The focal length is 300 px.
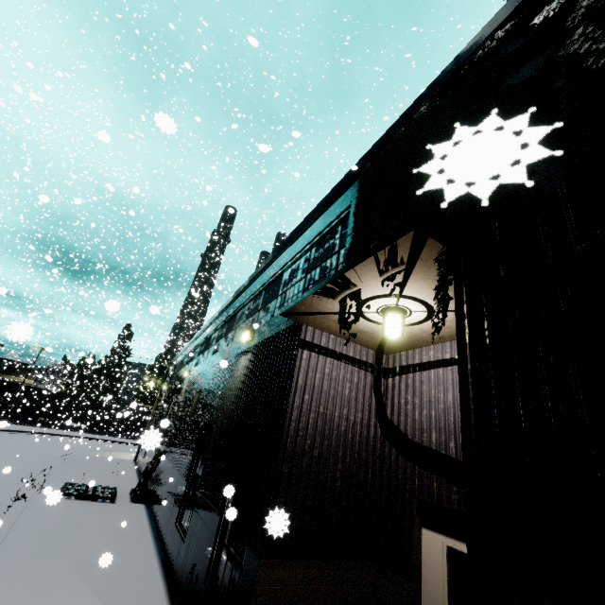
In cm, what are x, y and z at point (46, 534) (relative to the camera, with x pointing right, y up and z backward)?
(-662, -601, -783)

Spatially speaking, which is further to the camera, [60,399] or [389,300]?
[60,399]

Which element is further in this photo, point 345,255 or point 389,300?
point 345,255

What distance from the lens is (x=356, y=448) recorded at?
17.2ft

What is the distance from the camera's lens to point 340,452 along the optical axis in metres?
5.06

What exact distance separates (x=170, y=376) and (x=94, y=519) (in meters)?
14.4

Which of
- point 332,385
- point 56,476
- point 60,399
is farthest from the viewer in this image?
point 60,399

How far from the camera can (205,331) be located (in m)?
15.8

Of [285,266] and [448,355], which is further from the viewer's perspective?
[285,266]

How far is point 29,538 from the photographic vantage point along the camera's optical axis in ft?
24.5

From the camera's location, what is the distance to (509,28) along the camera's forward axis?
3328 millimetres

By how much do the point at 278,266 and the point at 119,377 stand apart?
68.0m

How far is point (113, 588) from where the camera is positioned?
19.7 feet

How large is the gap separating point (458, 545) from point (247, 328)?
6.95m

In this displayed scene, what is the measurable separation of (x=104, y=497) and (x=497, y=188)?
50.4 feet

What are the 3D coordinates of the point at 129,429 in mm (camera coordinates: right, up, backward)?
(-28098, -20595, -49000)

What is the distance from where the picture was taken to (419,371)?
17.6 feet

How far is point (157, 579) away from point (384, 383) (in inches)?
261

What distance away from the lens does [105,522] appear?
9.49 meters

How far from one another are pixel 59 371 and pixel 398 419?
2963 inches

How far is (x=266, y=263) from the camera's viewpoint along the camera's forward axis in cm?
898

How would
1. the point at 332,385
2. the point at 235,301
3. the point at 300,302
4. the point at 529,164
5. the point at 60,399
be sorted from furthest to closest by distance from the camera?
the point at 60,399 → the point at 235,301 → the point at 332,385 → the point at 300,302 → the point at 529,164

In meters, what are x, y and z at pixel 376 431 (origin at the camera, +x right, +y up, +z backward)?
(1.36, -2.36, -5.54)
